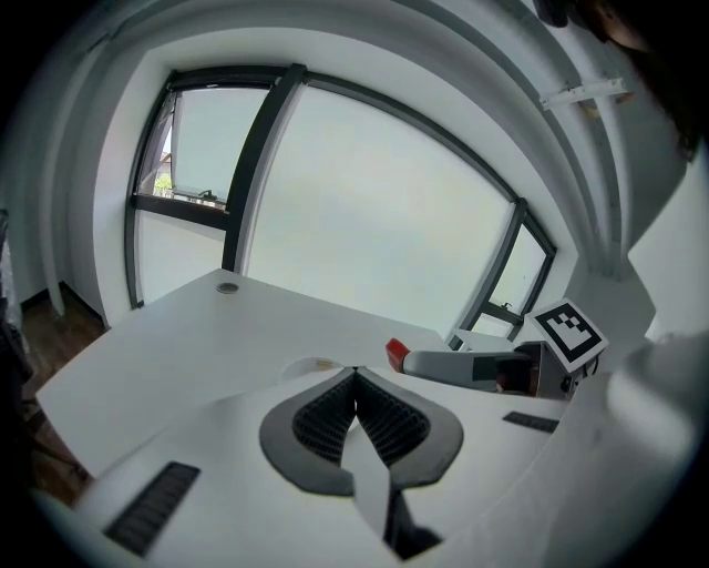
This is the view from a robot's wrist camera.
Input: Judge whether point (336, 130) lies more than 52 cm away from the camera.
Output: yes
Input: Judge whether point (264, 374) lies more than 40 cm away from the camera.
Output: no
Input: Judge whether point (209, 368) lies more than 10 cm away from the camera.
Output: yes
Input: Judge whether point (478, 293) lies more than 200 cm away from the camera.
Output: no
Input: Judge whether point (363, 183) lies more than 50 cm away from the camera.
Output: yes
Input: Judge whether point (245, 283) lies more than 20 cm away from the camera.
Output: yes
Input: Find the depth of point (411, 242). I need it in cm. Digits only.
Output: 90.9
